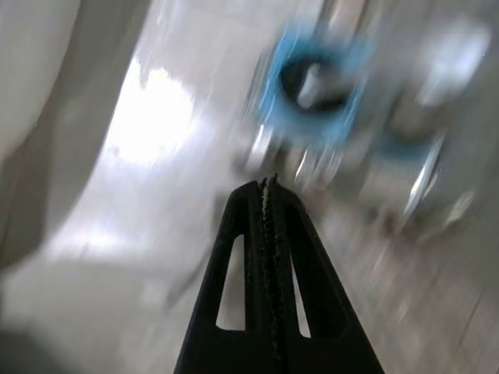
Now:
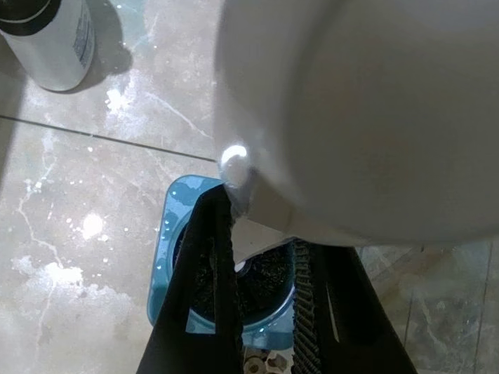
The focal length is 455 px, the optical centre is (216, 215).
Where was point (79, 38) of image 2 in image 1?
out of view
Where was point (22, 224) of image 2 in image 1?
[156, 28]
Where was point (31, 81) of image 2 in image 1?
out of view
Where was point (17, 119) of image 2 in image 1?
out of view
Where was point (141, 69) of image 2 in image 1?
out of view
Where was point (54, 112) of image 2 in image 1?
out of view
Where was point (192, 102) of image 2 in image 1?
out of view
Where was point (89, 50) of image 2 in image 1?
out of view
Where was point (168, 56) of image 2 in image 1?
out of view
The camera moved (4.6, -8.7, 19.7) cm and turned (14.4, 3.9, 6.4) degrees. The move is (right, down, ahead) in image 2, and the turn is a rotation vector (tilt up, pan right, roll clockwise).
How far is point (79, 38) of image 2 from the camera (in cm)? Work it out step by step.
In image 1: out of view, so can't triangulate
Depth ≈ 39.0 cm
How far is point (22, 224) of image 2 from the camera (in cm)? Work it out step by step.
In image 1: (156, 28)
Lens distortion: small
Without the rotation = (156, 28) rotated by (-14.4, -3.9, -6.4) degrees = (116, 159)
Shift in x = 116 - 22 = 94 px
Pixels from centre = 116 - 216 = -100 px
Depth = (focal length · move right - pixels from centre · move ahead) / shift = (455 · 4.6 - (-100) · 19.7) / 94 = (2093 - (-1970)) / 94 = 4063 / 94 = 43.2 cm
